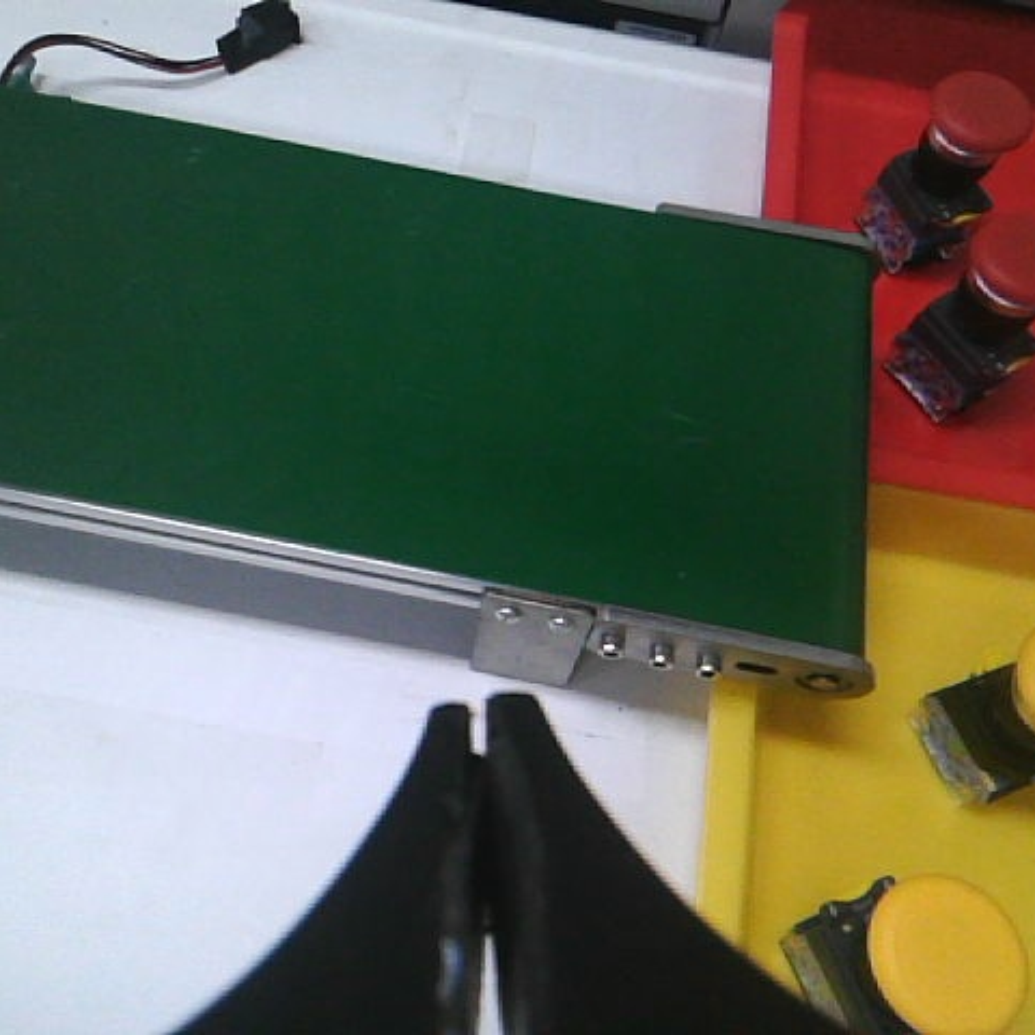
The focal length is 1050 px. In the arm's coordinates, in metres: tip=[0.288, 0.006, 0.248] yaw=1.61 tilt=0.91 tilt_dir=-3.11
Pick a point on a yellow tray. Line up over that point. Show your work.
Yellow tray: at (829, 798)
Spot straight below the gripper: (497, 1009)
Gap right in the picture ~ 0.110 m
Gap up in the picture ~ 0.058 m
Picture right, in the arm's axes = (cos(yaw), sin(yaw)) = (cos(1.61), sin(1.61)) = (-0.039, 0.999)
Picture up, in the arm's axes = (-sin(yaw), cos(yaw)) = (-0.999, -0.039)
Move = gap right * picture right + gap up * picture up = 0.110 * (-0.039, 0.999) + 0.058 * (-0.999, -0.039) = (-0.062, 0.108) m
New position = tip + move = (0.288, 0.006) + (-0.062, 0.108) = (0.226, 0.114) m
Length of the move = sqrt((-0.062)**2 + 0.108**2) = 0.125 m
Lined up already (within 0.02 m)? 0.125 >= 0.02, so no
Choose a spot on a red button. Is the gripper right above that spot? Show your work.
Red button: at (982, 113)
Spot straight below the gripper: (497, 1009)
Gap right in the picture ~ 0.187 m
Gap up in the picture ~ 0.281 m
Picture right, in the arm's axes = (cos(yaw), sin(yaw)) = (cos(1.61), sin(1.61)) = (-0.039, 0.999)
Picture up, in the arm's axes = (-sin(yaw), cos(yaw)) = (-0.999, -0.039)
Move = gap right * picture right + gap up * picture up = 0.187 * (-0.039, 0.999) + 0.281 * (-0.999, -0.039) = (-0.288, 0.176) m
New position = tip + move = (0.288, 0.006) + (-0.288, 0.176) = (0.000, 0.182) m
Length of the move = sqrt((-0.288)**2 + 0.176**2) = 0.338 m
Lined up (within 0.02 m)? 0.338 >= 0.02, so no
